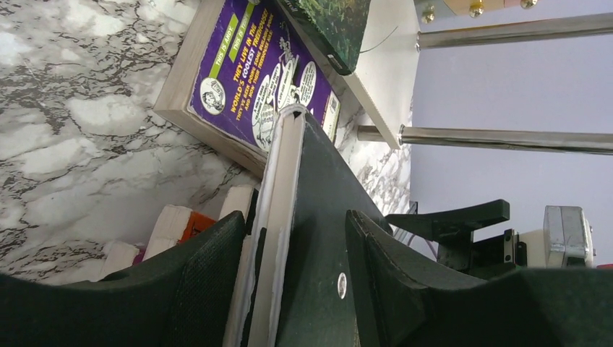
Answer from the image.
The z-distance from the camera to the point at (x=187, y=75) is 188 mm.
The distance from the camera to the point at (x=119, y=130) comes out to 177 mm.
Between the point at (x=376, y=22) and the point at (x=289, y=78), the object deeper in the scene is the point at (x=376, y=22).
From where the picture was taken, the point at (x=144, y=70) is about 186 mm away.
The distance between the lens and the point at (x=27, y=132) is 142 mm.
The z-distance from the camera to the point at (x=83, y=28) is 157 mm.
